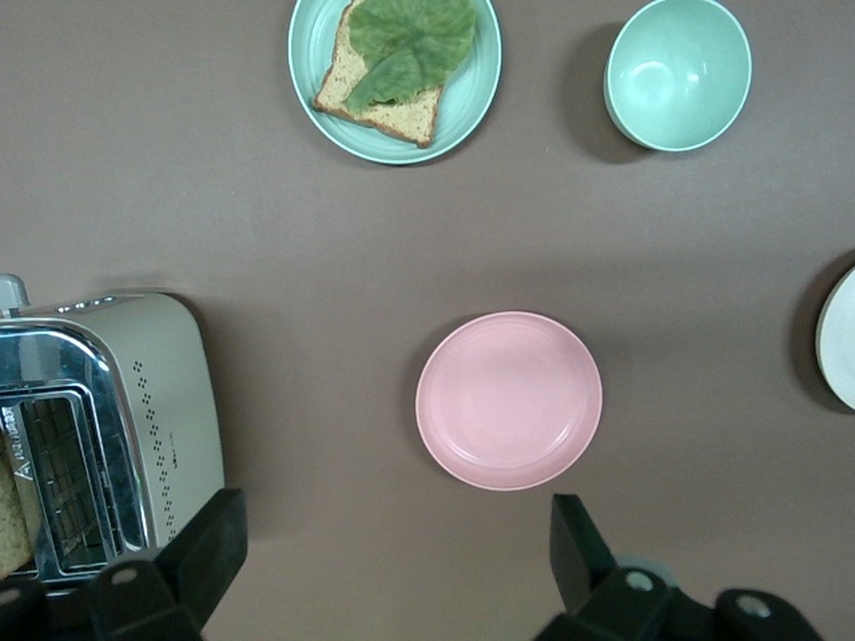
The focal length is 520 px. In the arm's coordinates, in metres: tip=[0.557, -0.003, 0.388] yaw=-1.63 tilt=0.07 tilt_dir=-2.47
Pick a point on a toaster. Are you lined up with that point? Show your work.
Toaster: at (111, 433)
Where the gripper would land: (404, 333)
Gap right in the image ~ -0.214 m
Gap up in the image ~ -0.042 m
Image right, in the arm's axes = (cos(yaw), sin(yaw)) = (cos(-1.63), sin(-1.63)) = (-0.059, -0.998)
Image up, in the arm's axes = (-sin(yaw), cos(yaw)) = (0.998, -0.059)
Move = gap right * image right + gap up * image up = -0.214 * (-0.059, -0.998) + (-0.042) * (0.998, -0.059) = (-0.029, 0.216) m
New position = tip + move = (0.557, -0.003) + (-0.029, 0.216) = (0.528, 0.213) m
Distance to move = sqrt((-0.029)**2 + 0.216**2) = 0.218 m
Lined up (within 0.02 m)? 0.218 >= 0.02, so no
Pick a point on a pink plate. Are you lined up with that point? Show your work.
Pink plate: at (509, 397)
Where the gripper would land: (404, 333)
Gap right in the image ~ 0.112 m
Gap up in the image ~ -0.072 m
Image right, in the arm's axes = (cos(yaw), sin(yaw)) = (cos(-1.63), sin(-1.63)) = (-0.059, -0.998)
Image up, in the arm's axes = (-sin(yaw), cos(yaw)) = (0.998, -0.059)
Move = gap right * image right + gap up * image up = 0.112 * (-0.059, -0.998) + (-0.072) * (0.998, -0.059) = (-0.078, -0.108) m
New position = tip + move = (0.557, -0.003) + (-0.078, -0.108) = (0.479, -0.111) m
Distance to move = sqrt((-0.078)**2 + (-0.108)**2) = 0.133 m
Lined up (within 0.02 m)? 0.133 >= 0.02, so no
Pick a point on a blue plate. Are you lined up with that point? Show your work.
Blue plate: at (470, 90)
Where the gripper would land: (404, 333)
Gap right in the image ~ 0.070 m
Gap up in the image ~ 0.241 m
Image right, in the arm's axes = (cos(yaw), sin(yaw)) = (cos(-1.63), sin(-1.63)) = (-0.059, -0.998)
Image up, in the arm's axes = (-sin(yaw), cos(yaw)) = (0.998, -0.059)
Move = gap right * image right + gap up * image up = 0.070 * (-0.059, -0.998) + 0.241 * (0.998, -0.059) = (0.236, -0.084) m
New position = tip + move = (0.557, -0.003) + (0.236, -0.084) = (0.793, -0.087) m
Distance to move = sqrt(0.236**2 + (-0.084)**2) = 0.251 m
Lined up (within 0.02 m)? 0.251 >= 0.02, so no
